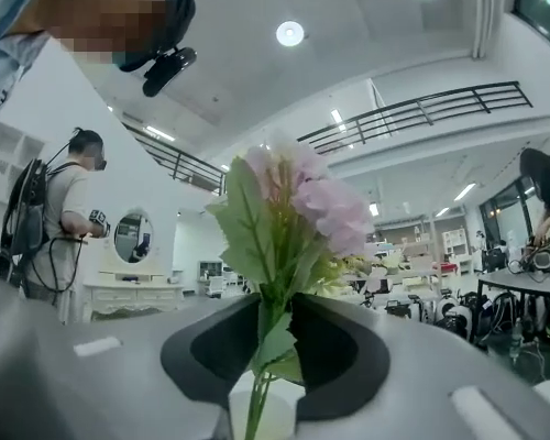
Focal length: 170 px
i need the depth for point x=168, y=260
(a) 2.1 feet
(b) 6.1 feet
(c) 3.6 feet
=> (b)
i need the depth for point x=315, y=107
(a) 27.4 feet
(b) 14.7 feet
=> (b)
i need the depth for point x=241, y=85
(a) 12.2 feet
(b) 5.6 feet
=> (a)
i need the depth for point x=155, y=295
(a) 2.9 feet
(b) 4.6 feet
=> (b)
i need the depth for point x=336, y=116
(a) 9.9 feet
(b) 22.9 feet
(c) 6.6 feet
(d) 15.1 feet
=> (d)
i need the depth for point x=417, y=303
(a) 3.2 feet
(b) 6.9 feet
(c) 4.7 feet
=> (c)
